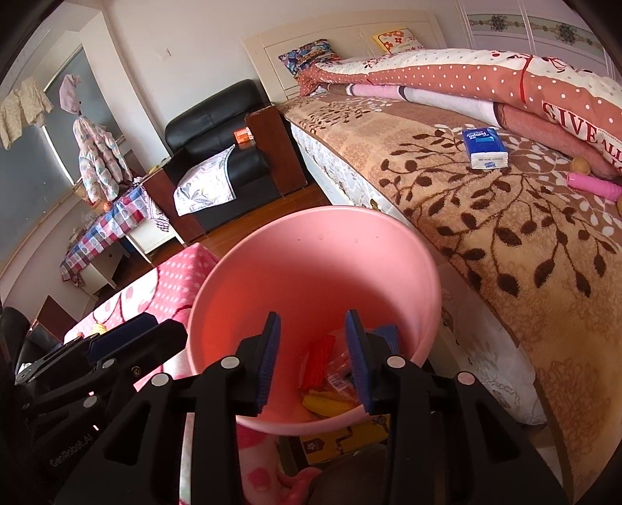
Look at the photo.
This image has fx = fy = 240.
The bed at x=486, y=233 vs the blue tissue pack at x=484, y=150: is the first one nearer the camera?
yep
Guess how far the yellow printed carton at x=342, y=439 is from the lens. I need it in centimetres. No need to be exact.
About 28 centimetres from the camera.
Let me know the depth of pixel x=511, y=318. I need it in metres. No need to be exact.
Estimated at 0.15 metres.
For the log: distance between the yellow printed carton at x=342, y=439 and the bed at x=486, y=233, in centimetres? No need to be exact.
Just about 34 centimetres.
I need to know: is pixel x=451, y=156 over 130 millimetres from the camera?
yep
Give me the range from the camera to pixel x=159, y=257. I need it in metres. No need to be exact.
It's 1.56 metres away.
